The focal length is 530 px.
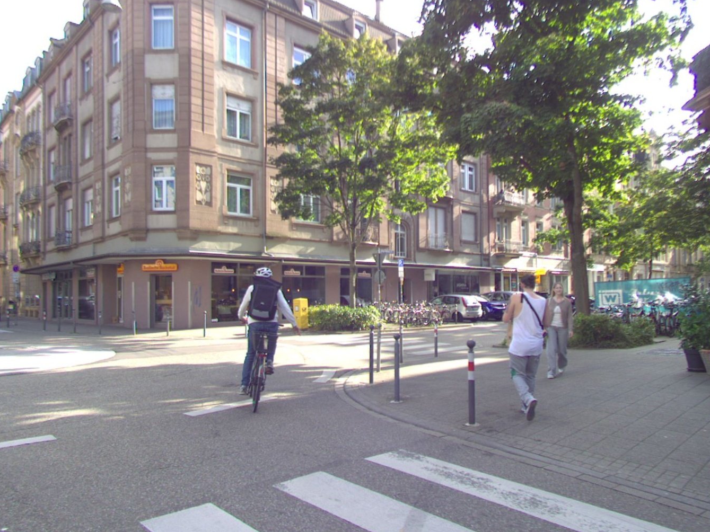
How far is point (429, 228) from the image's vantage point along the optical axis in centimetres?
3492

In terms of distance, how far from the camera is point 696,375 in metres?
7.93

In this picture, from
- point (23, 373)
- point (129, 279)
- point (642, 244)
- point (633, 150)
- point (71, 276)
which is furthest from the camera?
point (642, 244)

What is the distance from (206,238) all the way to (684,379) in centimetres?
1989

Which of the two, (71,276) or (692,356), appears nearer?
(692,356)

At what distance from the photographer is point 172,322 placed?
22.8 metres

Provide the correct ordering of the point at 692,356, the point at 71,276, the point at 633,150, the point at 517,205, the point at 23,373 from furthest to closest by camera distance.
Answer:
the point at 517,205, the point at 71,276, the point at 633,150, the point at 692,356, the point at 23,373

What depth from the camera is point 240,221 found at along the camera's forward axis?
2502cm

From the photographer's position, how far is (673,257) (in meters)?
69.0

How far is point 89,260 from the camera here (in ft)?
79.0

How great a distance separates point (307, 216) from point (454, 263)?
48.8 feet

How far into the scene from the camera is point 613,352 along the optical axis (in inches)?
468

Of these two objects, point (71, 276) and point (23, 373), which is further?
point (71, 276)

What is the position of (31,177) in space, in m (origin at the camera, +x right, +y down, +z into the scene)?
(-22.87, -6.06, 37.53)

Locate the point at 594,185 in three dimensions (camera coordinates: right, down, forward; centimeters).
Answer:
(773, -253, 1716)

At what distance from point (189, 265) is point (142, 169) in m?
4.63

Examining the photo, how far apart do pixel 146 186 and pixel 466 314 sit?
16379 millimetres

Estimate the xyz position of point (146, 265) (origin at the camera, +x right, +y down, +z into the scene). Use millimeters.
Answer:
(-9029, -21, 22976)

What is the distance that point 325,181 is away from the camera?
2043 cm

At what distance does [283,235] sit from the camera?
86.9ft

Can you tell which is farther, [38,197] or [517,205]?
[517,205]

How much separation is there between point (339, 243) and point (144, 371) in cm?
1940

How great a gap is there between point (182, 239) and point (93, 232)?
23.8ft
